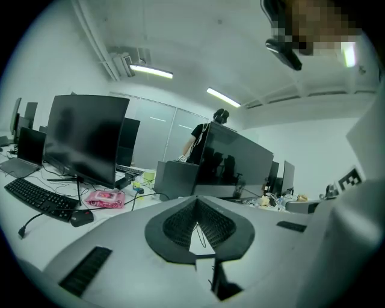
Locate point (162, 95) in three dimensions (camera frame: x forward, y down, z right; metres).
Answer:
(2.619, -1.887, -1.071)

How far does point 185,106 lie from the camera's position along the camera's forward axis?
9.528 feet

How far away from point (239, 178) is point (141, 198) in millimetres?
551

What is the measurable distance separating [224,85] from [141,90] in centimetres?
284.2

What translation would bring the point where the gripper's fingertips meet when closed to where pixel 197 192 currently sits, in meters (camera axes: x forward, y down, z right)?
(0.261, 0.116, 0.003)

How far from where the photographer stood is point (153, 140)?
265.3 centimetres

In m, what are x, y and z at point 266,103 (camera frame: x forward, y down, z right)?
(2.788, -1.996, 2.896)

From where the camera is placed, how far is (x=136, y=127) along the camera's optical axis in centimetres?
60.5

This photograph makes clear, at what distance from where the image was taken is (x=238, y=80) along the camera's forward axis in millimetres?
2303

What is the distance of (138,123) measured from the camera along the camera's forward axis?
60.3 centimetres

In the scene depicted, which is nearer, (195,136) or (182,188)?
(182,188)

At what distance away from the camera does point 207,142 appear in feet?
1.179

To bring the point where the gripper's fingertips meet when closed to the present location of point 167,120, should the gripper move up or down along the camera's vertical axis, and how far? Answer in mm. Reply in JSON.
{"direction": "up", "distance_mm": 1087}

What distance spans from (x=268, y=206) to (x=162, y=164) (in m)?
0.955

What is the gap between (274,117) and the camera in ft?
8.086

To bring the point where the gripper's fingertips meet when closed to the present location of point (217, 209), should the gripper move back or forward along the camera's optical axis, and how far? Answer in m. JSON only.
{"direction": "back", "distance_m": 0.037}

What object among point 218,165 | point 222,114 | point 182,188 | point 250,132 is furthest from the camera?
point 250,132

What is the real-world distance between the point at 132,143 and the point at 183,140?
2.371 metres

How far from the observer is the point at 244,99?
10.085 ft

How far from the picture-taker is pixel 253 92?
2520 mm

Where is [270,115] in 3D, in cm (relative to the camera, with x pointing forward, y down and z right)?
(260.0, -135.6, 277.0)

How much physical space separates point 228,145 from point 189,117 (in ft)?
9.327

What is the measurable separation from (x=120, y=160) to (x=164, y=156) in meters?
2.233

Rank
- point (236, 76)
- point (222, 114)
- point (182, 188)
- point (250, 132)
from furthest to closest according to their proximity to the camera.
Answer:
point (250, 132)
point (236, 76)
point (222, 114)
point (182, 188)

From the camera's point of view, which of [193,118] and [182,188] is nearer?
[182,188]

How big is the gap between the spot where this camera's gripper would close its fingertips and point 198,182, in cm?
26.8
